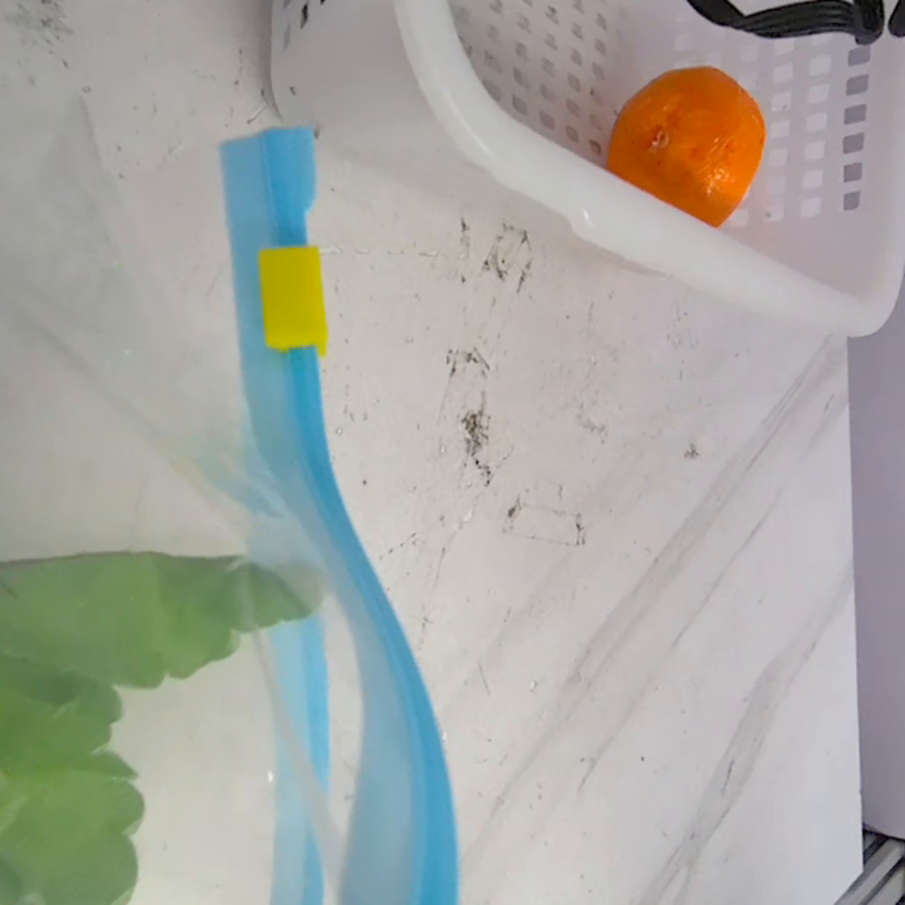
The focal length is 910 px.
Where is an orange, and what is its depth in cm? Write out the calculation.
Position in the image: (691, 129)
Opposite edges: (628, 102), (757, 170)
Size in pixels = sqrt((757 - 628)**2 + (170 - 102)**2) = 146 px
Physical size ~ 5.6 cm
Depth = focal length * physical size / size in pixels = 910 * 5.6 / 146 = 34.9 cm
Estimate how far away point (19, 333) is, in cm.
23.1
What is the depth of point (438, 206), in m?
0.326
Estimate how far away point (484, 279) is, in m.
0.345
